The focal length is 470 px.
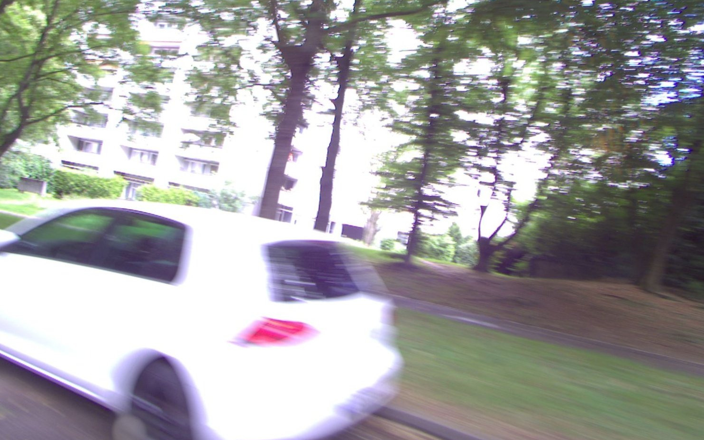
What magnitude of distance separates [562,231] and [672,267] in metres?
3.76

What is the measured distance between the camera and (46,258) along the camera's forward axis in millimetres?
3241

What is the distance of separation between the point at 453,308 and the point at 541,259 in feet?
24.7

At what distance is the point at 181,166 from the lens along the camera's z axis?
1863 inches

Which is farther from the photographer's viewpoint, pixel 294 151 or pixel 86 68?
pixel 86 68

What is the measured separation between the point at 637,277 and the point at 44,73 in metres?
19.4

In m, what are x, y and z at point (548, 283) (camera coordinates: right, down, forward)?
(6.05, 1.87, 14.41)

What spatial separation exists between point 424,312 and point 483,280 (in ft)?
19.0

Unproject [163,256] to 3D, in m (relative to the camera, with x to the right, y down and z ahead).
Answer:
(-1.14, 0.21, 2.83)

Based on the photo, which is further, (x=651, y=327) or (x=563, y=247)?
(x=563, y=247)

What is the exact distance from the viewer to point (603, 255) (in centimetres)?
1898

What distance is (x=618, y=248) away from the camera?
1762cm

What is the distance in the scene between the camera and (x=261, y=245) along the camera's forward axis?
2.68 m

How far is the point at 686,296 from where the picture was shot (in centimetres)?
1299

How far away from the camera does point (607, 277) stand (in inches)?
606

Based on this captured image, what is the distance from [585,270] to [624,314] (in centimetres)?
456

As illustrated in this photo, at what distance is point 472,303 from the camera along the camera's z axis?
1173 cm

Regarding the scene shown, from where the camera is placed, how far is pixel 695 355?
9.14 metres

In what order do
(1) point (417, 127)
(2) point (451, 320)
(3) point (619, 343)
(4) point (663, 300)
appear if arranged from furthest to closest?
1. (1) point (417, 127)
2. (4) point (663, 300)
3. (3) point (619, 343)
4. (2) point (451, 320)

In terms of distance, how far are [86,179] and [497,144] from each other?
3409 cm

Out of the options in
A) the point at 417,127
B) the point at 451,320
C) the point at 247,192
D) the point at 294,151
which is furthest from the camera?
the point at 247,192

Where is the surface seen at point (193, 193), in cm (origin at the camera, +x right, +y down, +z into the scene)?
(-1385, -225, 4095)

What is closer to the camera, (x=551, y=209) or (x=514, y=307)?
(x=514, y=307)
